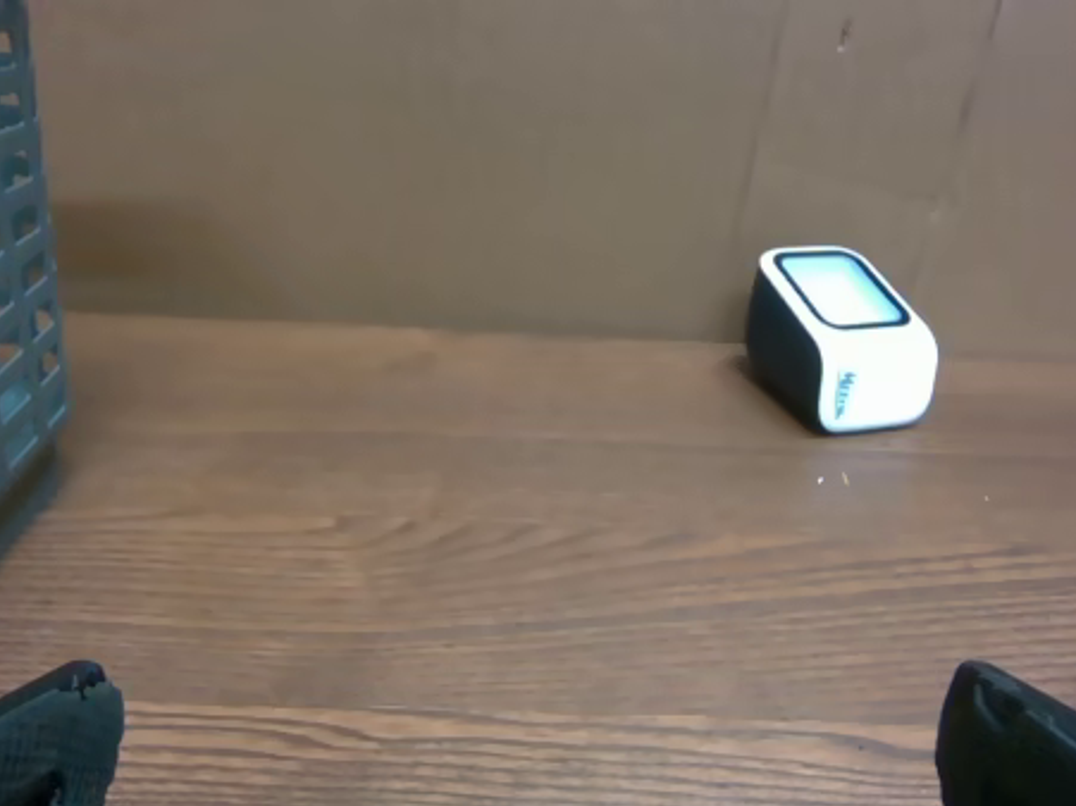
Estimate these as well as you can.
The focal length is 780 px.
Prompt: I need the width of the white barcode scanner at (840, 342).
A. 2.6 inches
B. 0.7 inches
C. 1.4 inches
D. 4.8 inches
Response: D

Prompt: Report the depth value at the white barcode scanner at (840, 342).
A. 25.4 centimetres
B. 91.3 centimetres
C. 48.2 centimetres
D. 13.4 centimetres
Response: C

